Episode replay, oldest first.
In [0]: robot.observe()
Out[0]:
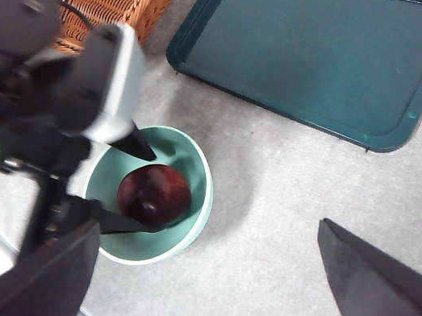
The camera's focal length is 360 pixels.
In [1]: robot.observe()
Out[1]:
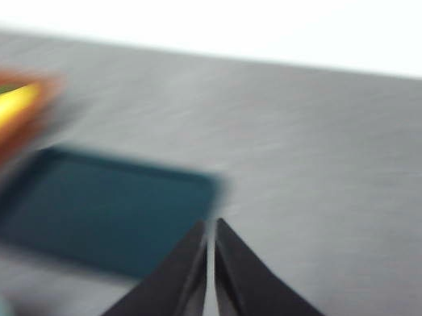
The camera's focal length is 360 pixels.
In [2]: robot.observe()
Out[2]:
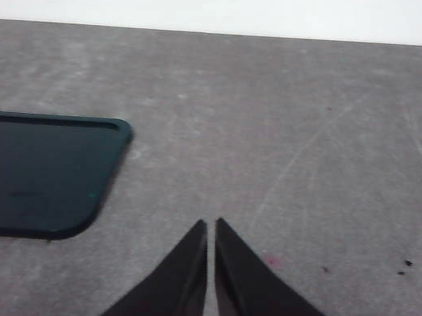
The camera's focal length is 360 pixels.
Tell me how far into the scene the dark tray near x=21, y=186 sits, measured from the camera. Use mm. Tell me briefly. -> 302 mm or so.
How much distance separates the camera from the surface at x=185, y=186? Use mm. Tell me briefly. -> It's 318 mm away.
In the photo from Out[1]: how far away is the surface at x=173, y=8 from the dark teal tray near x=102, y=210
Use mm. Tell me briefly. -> About 453 mm, straight-line.
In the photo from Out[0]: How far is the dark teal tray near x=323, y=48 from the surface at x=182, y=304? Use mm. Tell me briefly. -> That's roughly 274 mm.
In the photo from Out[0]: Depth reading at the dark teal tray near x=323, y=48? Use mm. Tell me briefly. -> I'd estimate 356 mm.
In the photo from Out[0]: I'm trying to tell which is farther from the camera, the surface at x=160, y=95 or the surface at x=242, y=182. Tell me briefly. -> I'd go with the surface at x=160, y=95.
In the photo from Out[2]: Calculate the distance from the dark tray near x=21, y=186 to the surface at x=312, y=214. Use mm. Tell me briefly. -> That's roughly 240 mm.
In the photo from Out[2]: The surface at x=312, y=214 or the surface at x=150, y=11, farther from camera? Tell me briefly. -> My answer is the surface at x=150, y=11.
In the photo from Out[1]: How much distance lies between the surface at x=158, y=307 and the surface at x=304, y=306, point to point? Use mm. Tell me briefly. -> Looks like 29 mm.
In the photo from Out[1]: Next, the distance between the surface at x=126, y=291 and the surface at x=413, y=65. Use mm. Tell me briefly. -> Just about 610 mm.
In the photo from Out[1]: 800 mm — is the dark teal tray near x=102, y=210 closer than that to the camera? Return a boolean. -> True
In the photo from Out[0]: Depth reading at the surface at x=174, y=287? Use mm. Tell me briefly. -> Around 332 mm.
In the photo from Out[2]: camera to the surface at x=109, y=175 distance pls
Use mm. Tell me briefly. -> Its depth is about 316 mm.
